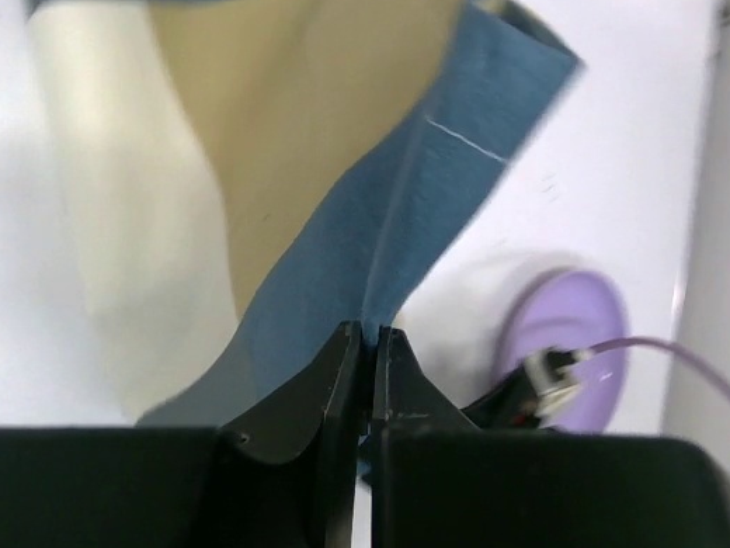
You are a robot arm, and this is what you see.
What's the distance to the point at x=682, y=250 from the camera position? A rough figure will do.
Approx. 682 millimetres.
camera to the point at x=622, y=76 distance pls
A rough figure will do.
Approx. 566 millimetres.
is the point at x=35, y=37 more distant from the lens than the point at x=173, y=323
No.
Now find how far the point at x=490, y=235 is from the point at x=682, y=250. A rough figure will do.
Approx. 362 millimetres.
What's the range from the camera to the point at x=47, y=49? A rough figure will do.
Approx. 280 millimetres.
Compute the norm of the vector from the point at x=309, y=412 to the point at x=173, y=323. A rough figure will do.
Approx. 263 millimetres.
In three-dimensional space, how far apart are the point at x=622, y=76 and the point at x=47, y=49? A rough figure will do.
Approx. 525 millimetres.
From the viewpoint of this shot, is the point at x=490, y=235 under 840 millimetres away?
Yes.
